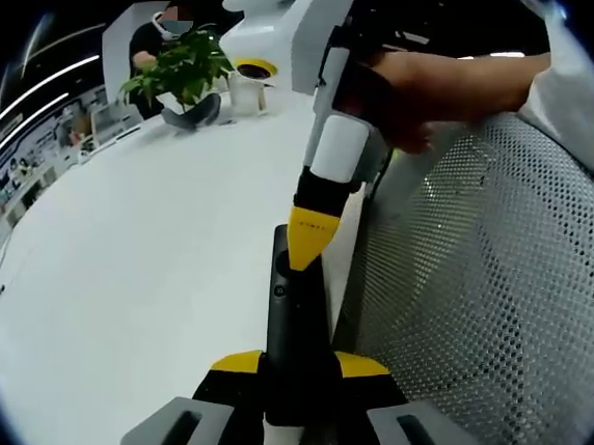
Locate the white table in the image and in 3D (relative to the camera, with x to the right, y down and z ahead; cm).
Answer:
[145, 267], at (-14.8, 4.0, 17.5)

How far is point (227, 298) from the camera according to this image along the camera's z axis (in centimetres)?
15.3

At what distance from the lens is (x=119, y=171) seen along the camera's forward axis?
364mm

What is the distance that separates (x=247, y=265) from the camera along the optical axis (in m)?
0.178

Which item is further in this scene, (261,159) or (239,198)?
(261,159)

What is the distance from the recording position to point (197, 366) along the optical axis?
11.0 cm

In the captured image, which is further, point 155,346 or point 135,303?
point 135,303

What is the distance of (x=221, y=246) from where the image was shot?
195 millimetres

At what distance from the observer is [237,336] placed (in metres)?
0.130

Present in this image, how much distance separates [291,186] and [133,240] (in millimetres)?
204

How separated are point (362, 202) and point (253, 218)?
11.9 cm

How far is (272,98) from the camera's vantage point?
829 millimetres

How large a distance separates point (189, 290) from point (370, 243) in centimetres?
15.9

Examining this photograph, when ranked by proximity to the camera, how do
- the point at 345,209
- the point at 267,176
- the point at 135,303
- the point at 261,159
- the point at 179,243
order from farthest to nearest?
the point at 261,159 > the point at 267,176 > the point at 345,209 > the point at 179,243 > the point at 135,303

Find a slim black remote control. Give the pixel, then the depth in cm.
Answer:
(293, 318), 11.3 cm

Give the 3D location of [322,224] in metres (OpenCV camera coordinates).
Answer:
(0.015, 0.001, 0.126)

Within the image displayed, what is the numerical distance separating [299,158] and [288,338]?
0.283 meters

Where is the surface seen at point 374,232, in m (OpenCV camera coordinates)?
(0.069, 0.009, 0.188)

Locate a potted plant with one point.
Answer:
(179,67)

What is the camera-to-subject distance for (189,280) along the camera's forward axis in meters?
0.165
